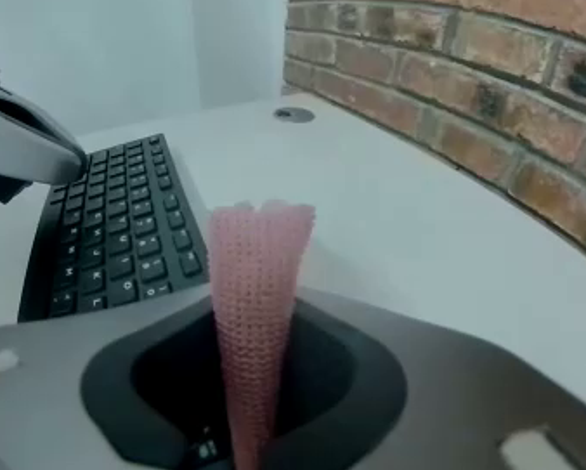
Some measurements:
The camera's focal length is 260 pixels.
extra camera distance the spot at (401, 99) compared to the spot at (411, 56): 46 mm
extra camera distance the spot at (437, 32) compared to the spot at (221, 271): 157 mm
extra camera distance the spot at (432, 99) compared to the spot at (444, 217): 45 mm
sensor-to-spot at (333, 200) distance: 250 mm
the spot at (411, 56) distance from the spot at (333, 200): 225 mm
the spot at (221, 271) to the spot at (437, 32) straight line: 349 mm
